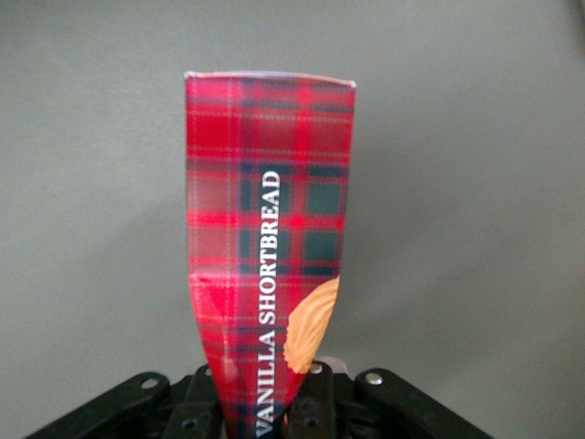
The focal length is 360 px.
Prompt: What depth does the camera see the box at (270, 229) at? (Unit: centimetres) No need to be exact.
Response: 9 centimetres

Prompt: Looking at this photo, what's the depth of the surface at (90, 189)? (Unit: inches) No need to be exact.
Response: 11 inches

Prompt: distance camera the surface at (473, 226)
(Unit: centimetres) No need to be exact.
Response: 34 centimetres

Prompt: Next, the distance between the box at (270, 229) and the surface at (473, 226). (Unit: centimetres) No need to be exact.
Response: 30 centimetres

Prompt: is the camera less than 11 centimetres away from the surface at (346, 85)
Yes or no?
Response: yes

